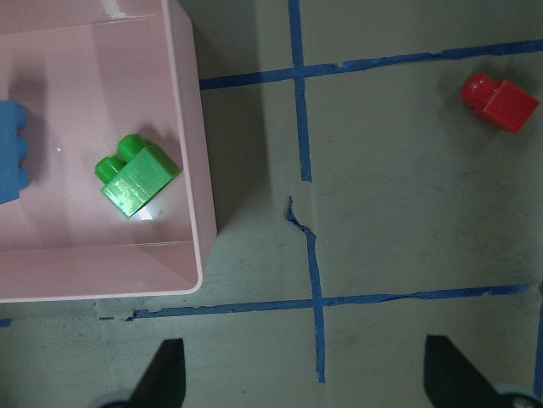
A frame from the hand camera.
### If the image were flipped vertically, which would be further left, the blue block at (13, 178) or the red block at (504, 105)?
the blue block

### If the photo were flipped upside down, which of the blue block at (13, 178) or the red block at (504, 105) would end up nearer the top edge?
the blue block

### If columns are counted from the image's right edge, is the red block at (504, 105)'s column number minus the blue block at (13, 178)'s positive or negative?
negative

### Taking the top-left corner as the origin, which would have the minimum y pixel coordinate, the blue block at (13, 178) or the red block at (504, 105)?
the red block

